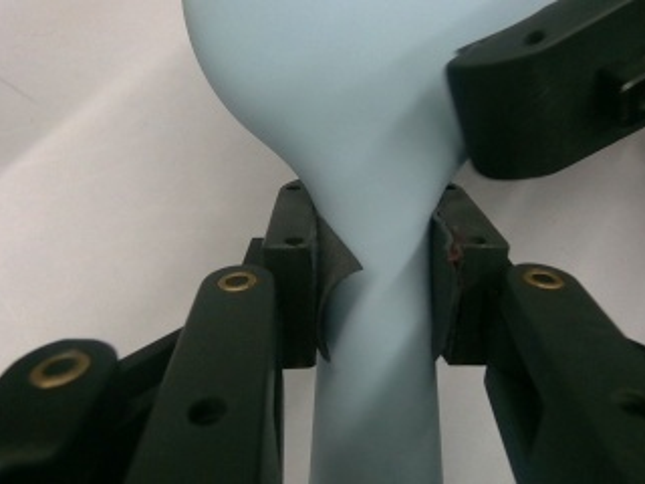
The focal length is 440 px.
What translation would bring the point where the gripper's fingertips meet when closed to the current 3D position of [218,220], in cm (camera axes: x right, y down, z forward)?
(-4.9, -0.3, 6.1)

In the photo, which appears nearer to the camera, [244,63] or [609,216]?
[244,63]

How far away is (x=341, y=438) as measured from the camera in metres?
0.086

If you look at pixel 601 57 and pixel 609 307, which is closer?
pixel 601 57

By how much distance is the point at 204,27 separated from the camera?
0.072 metres

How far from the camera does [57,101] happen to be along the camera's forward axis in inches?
7.40

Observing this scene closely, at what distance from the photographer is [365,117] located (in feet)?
0.245

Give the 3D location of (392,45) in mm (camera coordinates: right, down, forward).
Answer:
(11, -31, 69)

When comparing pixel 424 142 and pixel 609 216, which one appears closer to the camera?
pixel 424 142

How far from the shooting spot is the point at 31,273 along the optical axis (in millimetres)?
160

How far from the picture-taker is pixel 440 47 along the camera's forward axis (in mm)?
70

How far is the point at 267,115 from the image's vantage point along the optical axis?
7.7 cm

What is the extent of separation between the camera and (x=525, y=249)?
164mm

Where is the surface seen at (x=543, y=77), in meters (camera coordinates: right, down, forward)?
(0.031, -0.023, 0.060)

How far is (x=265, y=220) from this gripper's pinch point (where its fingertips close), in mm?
69

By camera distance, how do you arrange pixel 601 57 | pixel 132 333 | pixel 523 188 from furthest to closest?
1. pixel 523 188
2. pixel 132 333
3. pixel 601 57

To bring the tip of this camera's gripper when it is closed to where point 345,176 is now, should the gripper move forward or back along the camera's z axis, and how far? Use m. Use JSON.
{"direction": "back", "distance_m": 0.026}

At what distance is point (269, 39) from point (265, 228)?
0.102 meters

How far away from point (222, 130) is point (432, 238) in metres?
0.122

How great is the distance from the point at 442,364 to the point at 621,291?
7.6cm

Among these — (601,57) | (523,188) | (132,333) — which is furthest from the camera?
(523,188)

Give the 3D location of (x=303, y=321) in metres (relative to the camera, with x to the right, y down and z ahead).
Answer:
(-0.003, 0.015, 0.082)

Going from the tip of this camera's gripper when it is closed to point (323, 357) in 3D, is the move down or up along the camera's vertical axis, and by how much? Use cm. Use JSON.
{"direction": "down", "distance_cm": 2.9}

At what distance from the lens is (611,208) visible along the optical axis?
0.171 metres

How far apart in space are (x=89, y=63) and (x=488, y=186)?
0.589 feet

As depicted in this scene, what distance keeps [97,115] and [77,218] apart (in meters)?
0.047
